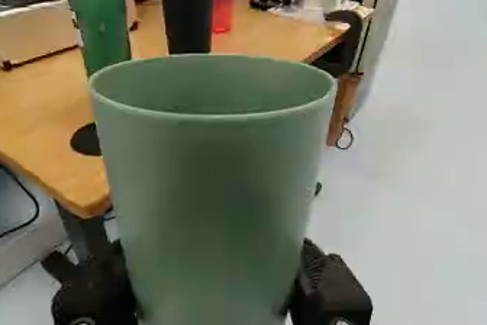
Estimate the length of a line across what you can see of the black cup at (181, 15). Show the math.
Real size ≈ 7.6 cm
Opposite edges: (164, 15), (212, 15)
Apparent size = 212 - 164 = 48 px
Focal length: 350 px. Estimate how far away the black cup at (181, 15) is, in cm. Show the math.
Depth = focal length · real size / apparent size = 350 · 7.6 / 48 = 55.4 cm
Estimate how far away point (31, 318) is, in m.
0.94
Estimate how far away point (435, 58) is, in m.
2.43
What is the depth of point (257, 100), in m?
0.14
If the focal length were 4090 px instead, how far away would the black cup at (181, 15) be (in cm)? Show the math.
Depth = focal length · real size / apparent size = 4090 · 7.6 / 48 = 647.6 cm
